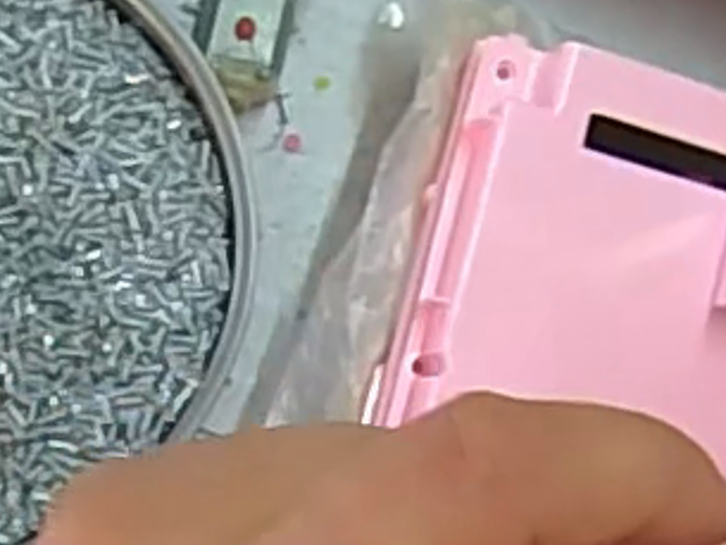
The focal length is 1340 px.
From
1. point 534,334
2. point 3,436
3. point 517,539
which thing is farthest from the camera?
point 3,436

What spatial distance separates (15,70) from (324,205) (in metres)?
0.073

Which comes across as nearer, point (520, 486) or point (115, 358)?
point (520, 486)

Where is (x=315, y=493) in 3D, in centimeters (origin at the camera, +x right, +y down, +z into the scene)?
(-0.5, 2.5, 14.9)

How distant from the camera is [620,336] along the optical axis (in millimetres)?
251

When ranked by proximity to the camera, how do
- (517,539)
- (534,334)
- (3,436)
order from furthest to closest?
1. (3,436)
2. (534,334)
3. (517,539)

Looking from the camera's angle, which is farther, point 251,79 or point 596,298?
point 251,79

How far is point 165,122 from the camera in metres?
0.282

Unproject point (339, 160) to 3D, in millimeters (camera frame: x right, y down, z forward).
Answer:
(-5, -25, 305)

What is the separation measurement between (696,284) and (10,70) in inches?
5.73

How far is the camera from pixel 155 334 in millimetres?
277

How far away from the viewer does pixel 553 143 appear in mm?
252

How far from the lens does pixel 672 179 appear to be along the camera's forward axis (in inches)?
10.04

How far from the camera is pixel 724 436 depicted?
249 millimetres

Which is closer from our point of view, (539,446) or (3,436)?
(539,446)

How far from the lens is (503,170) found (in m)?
0.249

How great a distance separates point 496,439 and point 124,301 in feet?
0.488

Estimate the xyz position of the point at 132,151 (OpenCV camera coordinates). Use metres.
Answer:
(-0.049, -0.025, 0.282)

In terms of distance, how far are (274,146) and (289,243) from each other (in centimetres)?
2.2

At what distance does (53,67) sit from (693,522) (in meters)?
0.175

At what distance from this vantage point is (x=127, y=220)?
282 mm

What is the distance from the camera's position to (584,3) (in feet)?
1.044

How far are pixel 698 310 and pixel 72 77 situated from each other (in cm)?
13.5
